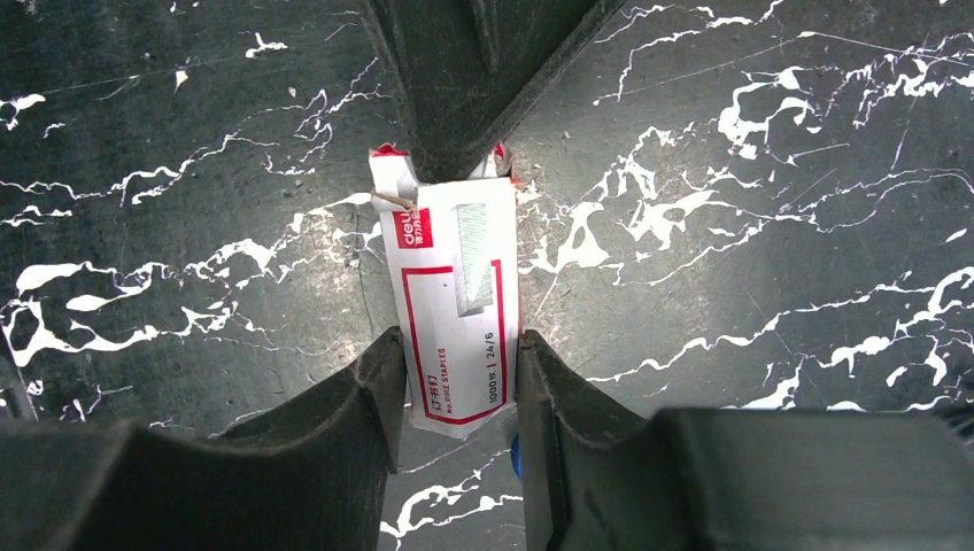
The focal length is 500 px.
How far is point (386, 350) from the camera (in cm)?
12.2
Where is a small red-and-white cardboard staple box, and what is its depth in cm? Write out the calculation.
Position in the image: (453, 300)
Edges: (394, 294), (517, 283)
Apparent size = √((517 − 394)² + (294 − 283)²) = 123 px
True size ≈ 3.2 cm
Depth = focal length × true size ÷ apparent size = 500 × 3.2 ÷ 123 = 13.0 cm
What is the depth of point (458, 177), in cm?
12.1
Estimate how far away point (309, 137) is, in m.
0.200
